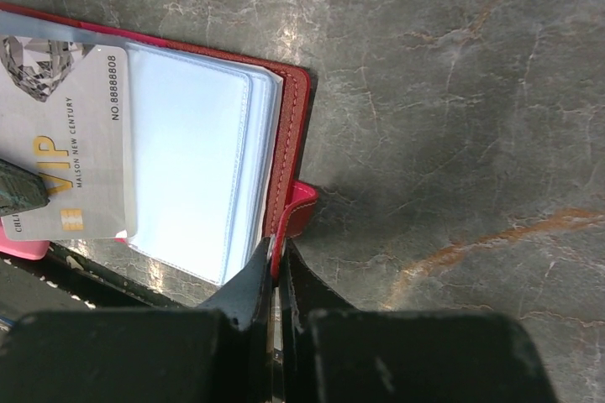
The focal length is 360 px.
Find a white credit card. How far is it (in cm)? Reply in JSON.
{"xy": [45, 86], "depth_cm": 13.6}
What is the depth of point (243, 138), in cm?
13.5
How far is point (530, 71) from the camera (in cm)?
10.3
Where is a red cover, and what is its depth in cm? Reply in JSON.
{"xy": [291, 193], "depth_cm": 14.5}
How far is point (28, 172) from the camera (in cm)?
14.6
